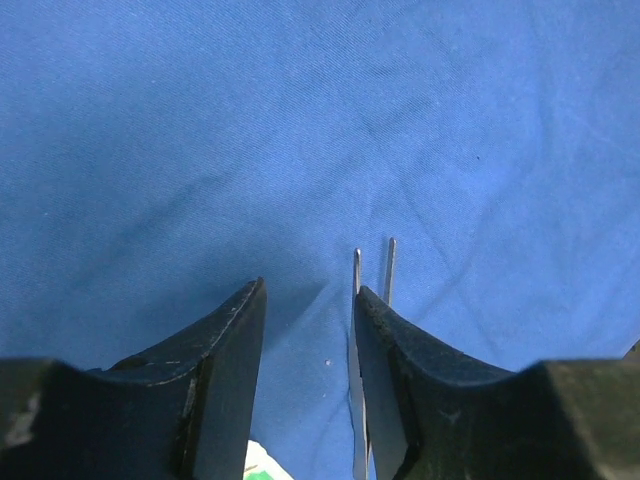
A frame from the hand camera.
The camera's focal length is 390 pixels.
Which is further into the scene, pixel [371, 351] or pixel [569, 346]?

Pixel [569, 346].

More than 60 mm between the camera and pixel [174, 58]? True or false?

True.

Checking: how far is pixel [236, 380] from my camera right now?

95 mm.

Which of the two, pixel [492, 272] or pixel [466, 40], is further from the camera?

Pixel [492, 272].

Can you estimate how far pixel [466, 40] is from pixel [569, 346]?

206 mm.

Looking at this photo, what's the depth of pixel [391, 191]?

163 mm.

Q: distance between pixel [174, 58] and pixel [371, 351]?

103 mm.

